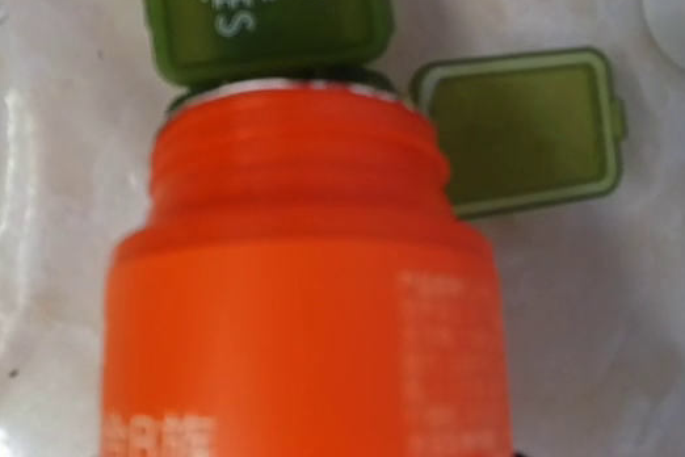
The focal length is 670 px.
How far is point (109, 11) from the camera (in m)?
0.134
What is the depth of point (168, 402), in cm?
6.2
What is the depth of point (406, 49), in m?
0.139
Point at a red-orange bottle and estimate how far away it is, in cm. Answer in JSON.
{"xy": [305, 305], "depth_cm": 6.2}
